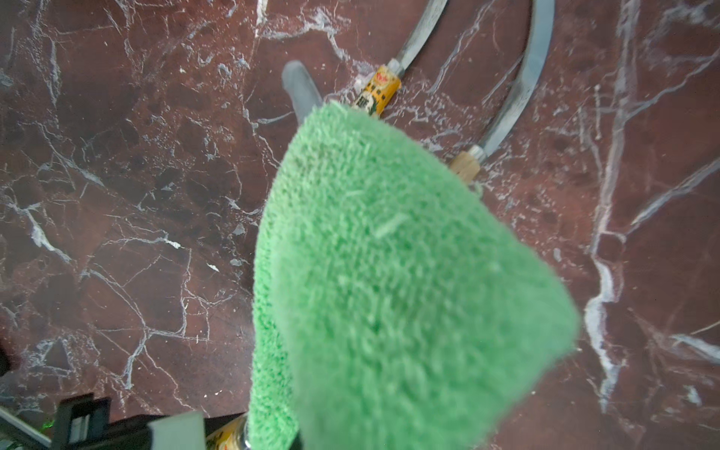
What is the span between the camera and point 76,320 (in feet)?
1.026

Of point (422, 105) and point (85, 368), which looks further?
point (85, 368)

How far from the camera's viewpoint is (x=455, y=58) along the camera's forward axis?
204 mm

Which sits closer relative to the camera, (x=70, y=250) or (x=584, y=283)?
(x=584, y=283)

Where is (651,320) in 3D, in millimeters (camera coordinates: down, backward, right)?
(70, -192, 227)

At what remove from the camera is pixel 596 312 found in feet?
0.652

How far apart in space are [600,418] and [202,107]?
1.435 ft

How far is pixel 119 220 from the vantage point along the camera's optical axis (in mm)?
287

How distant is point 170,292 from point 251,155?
0.563 ft

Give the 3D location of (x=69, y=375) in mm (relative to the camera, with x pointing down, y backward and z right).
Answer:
(184, -323, -364)

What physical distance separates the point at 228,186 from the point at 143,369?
9.17 inches

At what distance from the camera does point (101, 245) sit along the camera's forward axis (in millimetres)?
295

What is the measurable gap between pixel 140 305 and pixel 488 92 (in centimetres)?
40.8

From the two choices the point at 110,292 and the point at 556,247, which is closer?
the point at 556,247

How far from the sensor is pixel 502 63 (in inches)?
7.80

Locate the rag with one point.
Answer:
[409, 291]

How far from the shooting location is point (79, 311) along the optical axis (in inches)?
12.24

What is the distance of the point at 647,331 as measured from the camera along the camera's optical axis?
19.3 cm
